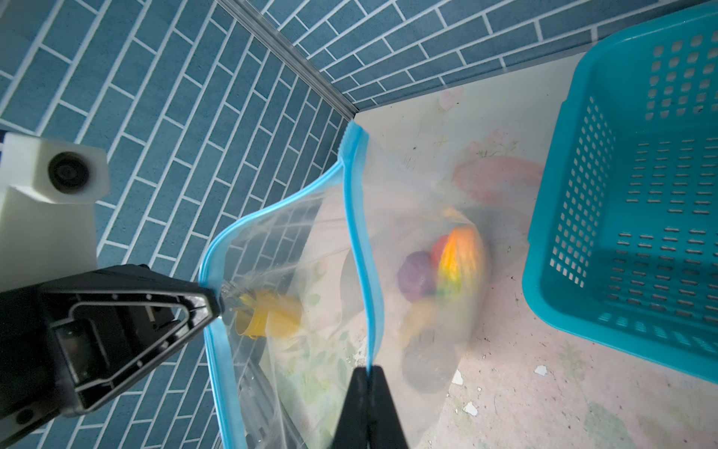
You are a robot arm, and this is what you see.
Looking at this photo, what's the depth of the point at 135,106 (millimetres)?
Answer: It's 477 millimetres away.
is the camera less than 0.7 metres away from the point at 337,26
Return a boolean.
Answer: True
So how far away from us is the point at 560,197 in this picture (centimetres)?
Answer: The camera is 23.2 centimetres from the point at 560,197.
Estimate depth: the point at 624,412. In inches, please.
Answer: It's 9.1 inches away.
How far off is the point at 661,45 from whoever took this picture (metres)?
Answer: Roughly 0.224 metres.
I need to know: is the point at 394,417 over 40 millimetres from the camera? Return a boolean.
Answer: True
